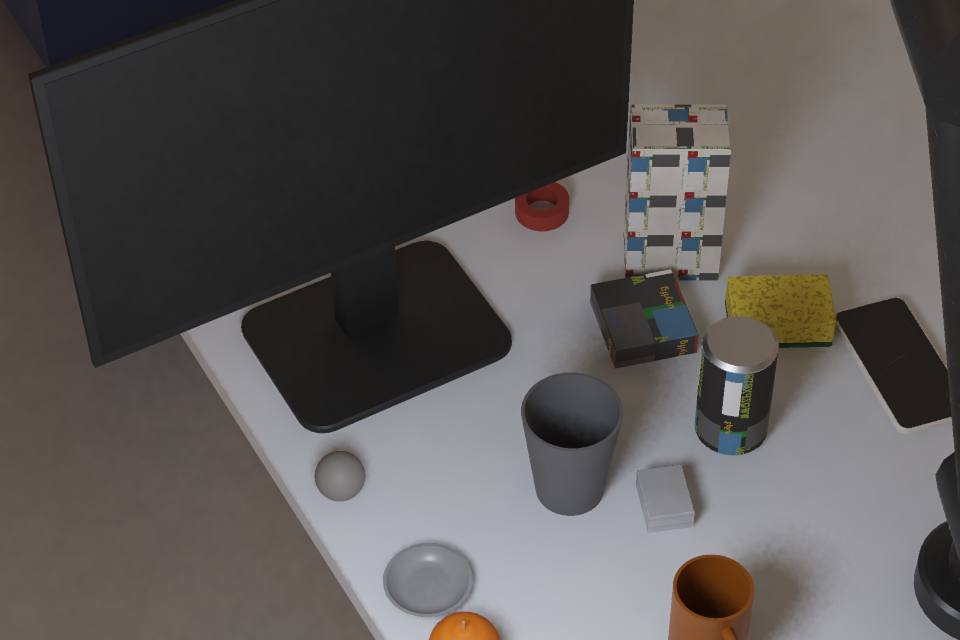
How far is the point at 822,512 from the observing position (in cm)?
191.3

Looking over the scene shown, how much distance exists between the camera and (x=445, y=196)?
196.5cm

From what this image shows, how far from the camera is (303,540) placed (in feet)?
8.709

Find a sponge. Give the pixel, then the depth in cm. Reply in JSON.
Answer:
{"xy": [786, 306], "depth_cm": 202.8}

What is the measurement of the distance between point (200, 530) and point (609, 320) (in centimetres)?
82.7

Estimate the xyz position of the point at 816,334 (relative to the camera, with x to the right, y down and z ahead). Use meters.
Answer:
(0.314, 0.014, 2.028)

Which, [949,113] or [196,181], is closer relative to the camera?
[949,113]

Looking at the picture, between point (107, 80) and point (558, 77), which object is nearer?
point (107, 80)

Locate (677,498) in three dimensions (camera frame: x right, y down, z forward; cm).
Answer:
(17.2, 15.6, 189.7)

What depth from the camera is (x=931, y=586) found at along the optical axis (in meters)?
1.817

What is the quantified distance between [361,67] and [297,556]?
0.980 m

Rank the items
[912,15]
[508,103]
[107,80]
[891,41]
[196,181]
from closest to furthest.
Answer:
1. [912,15]
2. [107,80]
3. [196,181]
4. [508,103]
5. [891,41]

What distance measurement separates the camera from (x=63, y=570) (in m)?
2.629

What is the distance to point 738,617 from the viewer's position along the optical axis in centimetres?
174.5

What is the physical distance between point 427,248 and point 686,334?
0.276 metres

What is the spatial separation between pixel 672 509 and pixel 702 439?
95 millimetres

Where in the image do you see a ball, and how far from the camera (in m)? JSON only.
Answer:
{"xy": [339, 476], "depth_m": 1.897}

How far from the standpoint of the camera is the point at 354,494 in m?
1.910

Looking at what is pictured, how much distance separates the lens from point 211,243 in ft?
6.080
